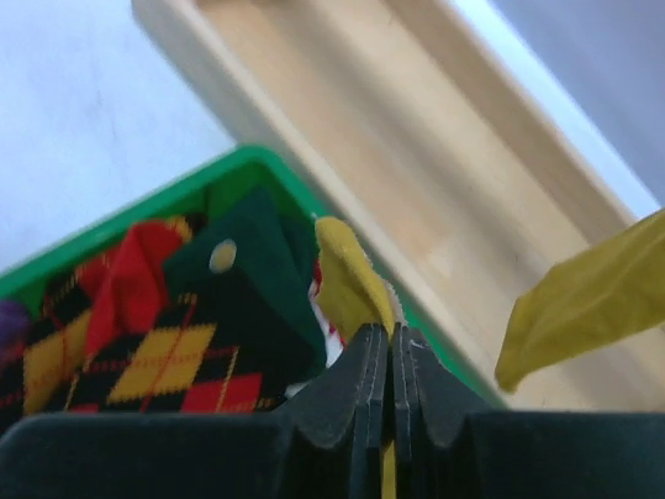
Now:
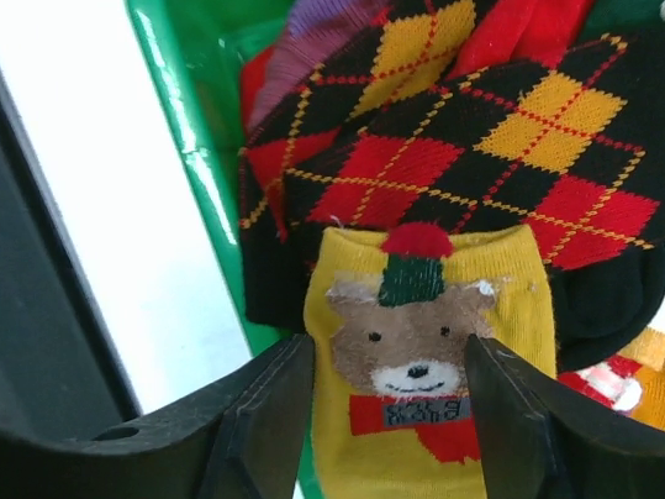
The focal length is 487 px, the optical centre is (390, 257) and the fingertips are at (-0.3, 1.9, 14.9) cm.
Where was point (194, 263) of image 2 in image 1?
out of view
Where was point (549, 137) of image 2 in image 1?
[169, 368]
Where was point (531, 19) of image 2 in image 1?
[120, 309]
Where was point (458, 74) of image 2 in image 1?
[84, 360]
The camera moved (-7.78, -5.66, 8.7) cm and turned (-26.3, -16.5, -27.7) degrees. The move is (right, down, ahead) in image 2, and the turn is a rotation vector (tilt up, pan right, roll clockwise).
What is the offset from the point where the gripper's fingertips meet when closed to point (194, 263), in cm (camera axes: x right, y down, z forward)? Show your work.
Same point in image 1: out of view, so can't triangulate
Estimated depth: about 22.1 cm
Right of the camera = (x - centre x) * depth / focal length = (194 - 390) * 22.1 / 487 = -8.9 cm
Down from the camera = (y - centre y) * depth / focal length = (263 - 257) * 22.1 / 487 = 0.3 cm
From the fingertips = (right, down, depth) - fingertips = (-8.9, 0.3, 22.1) - (-0.3, 1.9, 14.9) = (-8.6, -1.6, 7.2) cm
Between the fingers? no
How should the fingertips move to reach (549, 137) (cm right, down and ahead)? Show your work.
Same point in image 1: (169, 368)
Lens distortion: small
Corrected for the turn = (169, 368) rotated by (26.3, 16.5, 27.7) degrees = (342, 69)
Parallax in x = 342 - 549 = -207 px
Pixels from centre = 342 - 390 = -48 px
Depth = (focal length * move right - pixels from centre * move ahead) / parallax = (487 * (-7.78) - (-48) * 8.7) / (-207) = (-3788.86 - (-417.6)) / (-207) = -3371.26 / (-207) = 16.3 cm
Right of the camera = (x - centre x) * depth / focal length = (549 - 390) * 16.3 / 487 = 5.3 cm
Down from the camera = (y - centre y) * depth / focal length = (137 - 257) * 16.3 / 487 = -4.0 cm
From the fingertips = (right, down, depth) - fingertips = (5.3, -4.0, 16.3) - (-0.3, 1.9, 14.9) = (5.6, -5.9, 1.4) cm
Between the fingers? no
